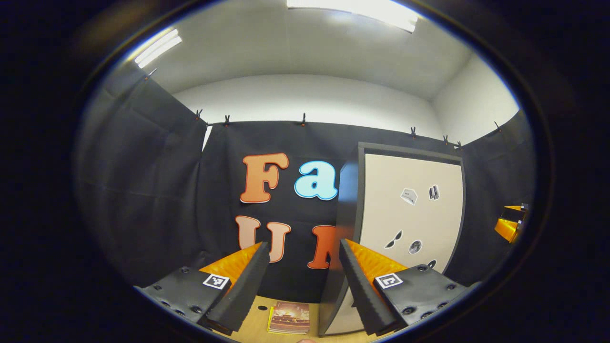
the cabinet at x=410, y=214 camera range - 0.291 m
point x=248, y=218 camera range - 0.745 m
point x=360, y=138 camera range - 0.867 m
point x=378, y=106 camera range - 1.445 m
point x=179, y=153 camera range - 0.658 m
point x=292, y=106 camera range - 1.483 m
